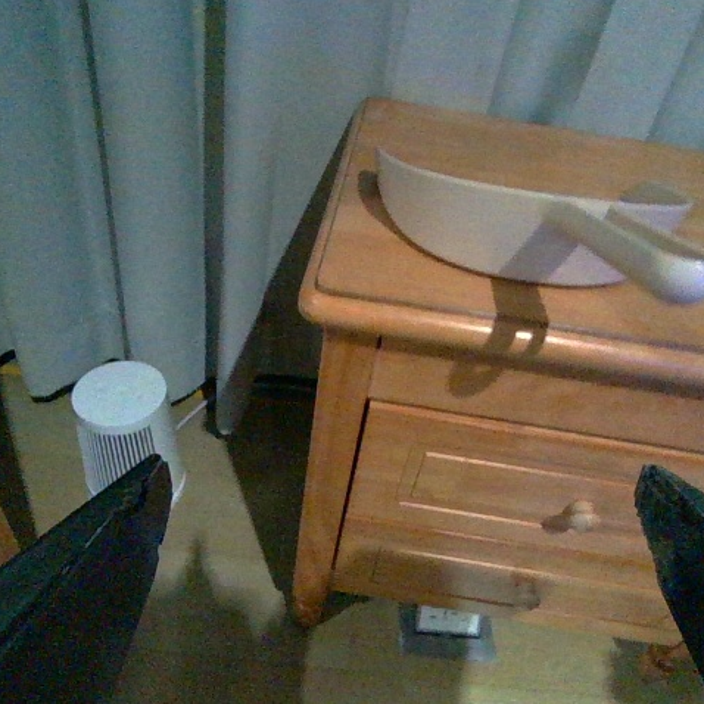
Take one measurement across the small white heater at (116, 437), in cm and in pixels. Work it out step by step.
Actual size ≈ 11.0 cm
Edge pixels: (80, 444), (176, 427)
Size in pixels = √((176 − 80)² + (444 − 427)²) = 97 px
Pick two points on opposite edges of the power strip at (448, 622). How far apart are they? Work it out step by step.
Actual size ≈ 7.8 cm
Edge pixels: (415, 619), (480, 625)
Size in pixels = √((480 − 415)² + (625 − 619)²) = 65 px
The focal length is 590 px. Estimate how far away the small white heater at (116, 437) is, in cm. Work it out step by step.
Distance = focal length × actual size ÷ size in pixels = 590 × 11.0 ÷ 97 = 66.9 cm
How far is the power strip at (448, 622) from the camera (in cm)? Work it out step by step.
Distance = focal length × actual size ÷ size in pixels = 590 × 7.8 ÷ 65 = 70.8 cm
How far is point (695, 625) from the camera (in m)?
0.087
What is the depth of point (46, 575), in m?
0.071
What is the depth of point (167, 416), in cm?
70.8
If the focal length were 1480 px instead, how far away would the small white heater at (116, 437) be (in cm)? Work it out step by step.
Distance = focal length × actual size ÷ size in pixels = 1480 × 11.0 ÷ 97 = 167.8 cm
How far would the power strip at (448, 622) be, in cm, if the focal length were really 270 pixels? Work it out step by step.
Distance = focal length × actual size ÷ size in pixels = 270 × 7.8 ÷ 65 = 32.4 cm
